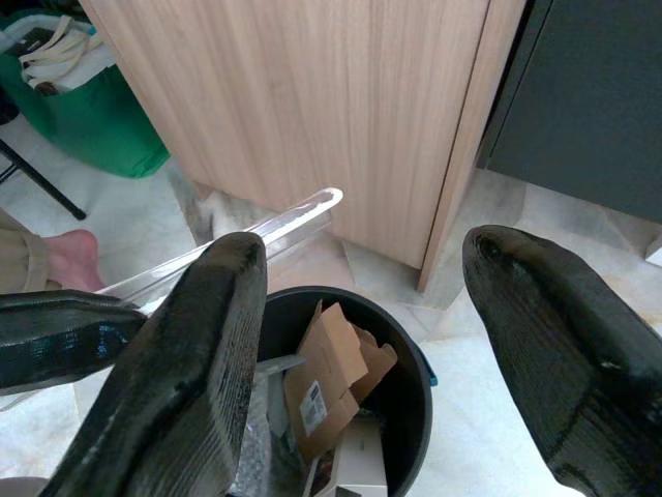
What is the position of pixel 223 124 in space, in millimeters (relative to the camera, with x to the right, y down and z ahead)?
(-173, -198, 694)

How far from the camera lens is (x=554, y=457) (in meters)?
0.070

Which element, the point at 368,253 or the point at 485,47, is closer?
the point at 485,47

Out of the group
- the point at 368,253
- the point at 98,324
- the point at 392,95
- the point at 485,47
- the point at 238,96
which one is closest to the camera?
the point at 98,324

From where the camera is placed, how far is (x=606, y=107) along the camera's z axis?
545 mm

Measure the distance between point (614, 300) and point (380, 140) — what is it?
20.25 inches

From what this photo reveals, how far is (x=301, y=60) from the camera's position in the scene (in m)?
0.503

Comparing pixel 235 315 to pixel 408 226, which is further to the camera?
pixel 408 226

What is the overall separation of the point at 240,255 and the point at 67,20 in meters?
1.109

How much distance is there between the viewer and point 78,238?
72.2 cm

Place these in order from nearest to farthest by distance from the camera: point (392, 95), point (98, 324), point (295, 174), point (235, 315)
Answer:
point (235, 315)
point (98, 324)
point (392, 95)
point (295, 174)

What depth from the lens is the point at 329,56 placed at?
0.479 metres

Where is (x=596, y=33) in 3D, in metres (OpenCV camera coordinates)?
(0.303, -0.239, 0.473)

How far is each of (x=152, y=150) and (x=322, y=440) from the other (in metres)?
0.798

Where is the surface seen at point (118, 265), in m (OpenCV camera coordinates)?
(-0.442, 0.043, 0.883)

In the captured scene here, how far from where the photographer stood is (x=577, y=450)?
0.064m

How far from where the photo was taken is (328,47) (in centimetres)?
46.8

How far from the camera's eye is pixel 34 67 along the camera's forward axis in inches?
34.40

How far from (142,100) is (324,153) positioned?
35.8cm

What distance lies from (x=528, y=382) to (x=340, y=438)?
471 millimetres

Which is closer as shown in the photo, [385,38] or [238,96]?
[385,38]

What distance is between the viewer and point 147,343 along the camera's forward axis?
60 millimetres

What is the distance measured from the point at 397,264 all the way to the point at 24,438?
75.1cm
